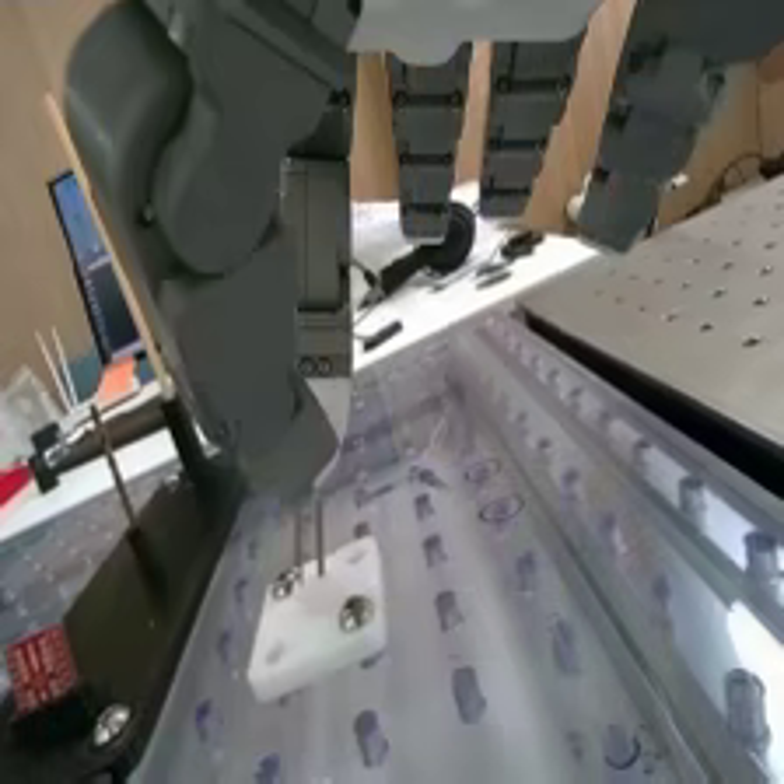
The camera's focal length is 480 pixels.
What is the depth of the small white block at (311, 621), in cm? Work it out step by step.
Real size: about 4.1 cm
Endpoints: (253, 648), (384, 589)
Apparent size = sqrt((384 - 253)^2 + (648 - 589)^2) = 144 px
Depth = focal length * real size / apparent size = 480 * 4.1 / 144 = 13.7 cm
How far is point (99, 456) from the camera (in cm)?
82.2
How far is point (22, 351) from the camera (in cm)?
262.2
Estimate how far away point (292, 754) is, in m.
0.117
